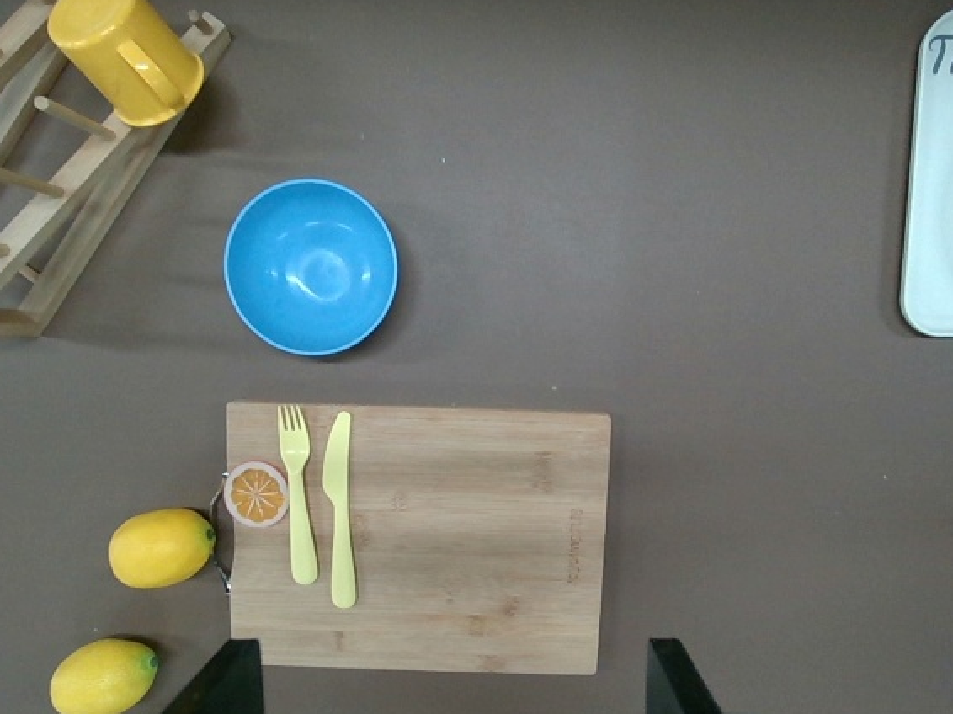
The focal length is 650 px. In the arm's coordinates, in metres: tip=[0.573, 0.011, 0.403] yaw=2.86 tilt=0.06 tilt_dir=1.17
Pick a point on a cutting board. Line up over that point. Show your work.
Cutting board: pixel (479, 507)
Going straight down, the gripper lands at: (488, 407)
Error right in the picture: about -0.009 m
Error up in the picture: about -0.086 m
Picture right, in the arm's axes = (cos(yaw), sin(yaw)) = (cos(2.86), sin(2.86)) = (-0.961, 0.278)
Picture up, in the arm's axes = (-sin(yaw), cos(yaw)) = (-0.278, -0.961)
Move = error right * picture right + error up * picture up = -0.009 * (-0.961, 0.278) + (-0.086) * (-0.278, -0.961) = (0.033, 0.080) m
New position = tip + move = (0.573, 0.011) + (0.033, 0.080) = (0.606, 0.091) m
Distance to move = sqrt(0.033^2 + 0.080^2) = 0.087 m
Lined up already (within 0.02 m)? 0.087 >= 0.02, so no
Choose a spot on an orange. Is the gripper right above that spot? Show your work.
Orange: pixel (253, 492)
Going straight down, the gripper lands at: (488, 407)
Error right in the picture: about -0.204 m
Error up in the picture: about -0.067 m
Picture right, in the arm's axes = (cos(yaw), sin(yaw)) = (cos(2.86), sin(2.86)) = (-0.961, 0.278)
Picture up, in the arm's axes = (-sin(yaw), cos(yaw)) = (-0.278, -0.961)
Move = error right * picture right + error up * picture up = -0.204 * (-0.961, 0.278) + (-0.067) * (-0.278, -0.961) = (0.215, 0.008) m
New position = tip + move = (0.573, 0.011) + (0.215, 0.008) = (0.788, 0.019) m
Distance to move = sqrt(0.215^2 + 0.008^2) = 0.215 m
Lined up (within 0.02 m)? 0.215 >= 0.02, so no
